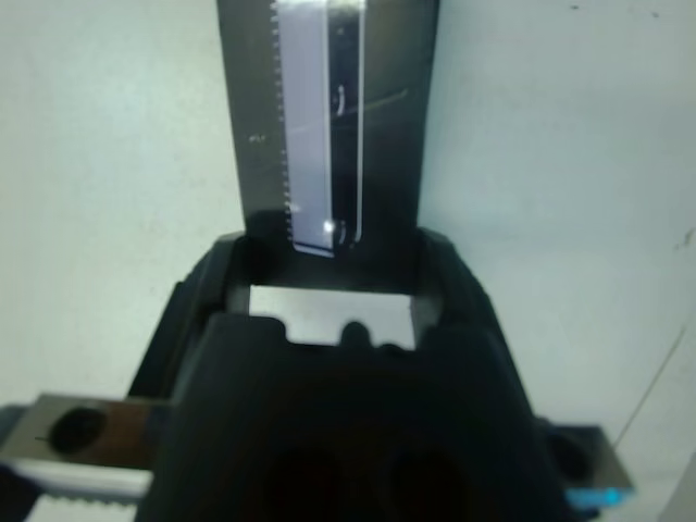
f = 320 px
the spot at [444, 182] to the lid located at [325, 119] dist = 6.8 centimeters
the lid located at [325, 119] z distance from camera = 9.3 centimeters
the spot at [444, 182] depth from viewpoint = 13.8 centimeters
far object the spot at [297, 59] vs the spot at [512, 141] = the spot at [512, 141]
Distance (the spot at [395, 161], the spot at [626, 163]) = 11.9 centimeters
